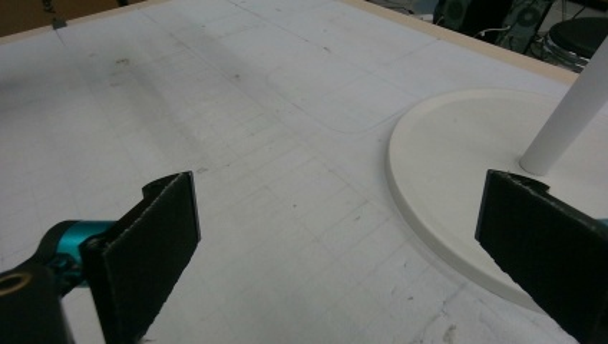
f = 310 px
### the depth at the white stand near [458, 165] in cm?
22.4 centimetres

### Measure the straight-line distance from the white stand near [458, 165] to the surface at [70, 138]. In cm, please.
33.0 centimetres

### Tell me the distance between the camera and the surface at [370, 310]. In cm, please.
16.9 centimetres

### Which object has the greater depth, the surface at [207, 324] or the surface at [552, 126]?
the surface at [552, 126]

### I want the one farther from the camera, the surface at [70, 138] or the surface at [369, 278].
the surface at [70, 138]

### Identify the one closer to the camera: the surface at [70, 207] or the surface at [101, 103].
the surface at [70, 207]

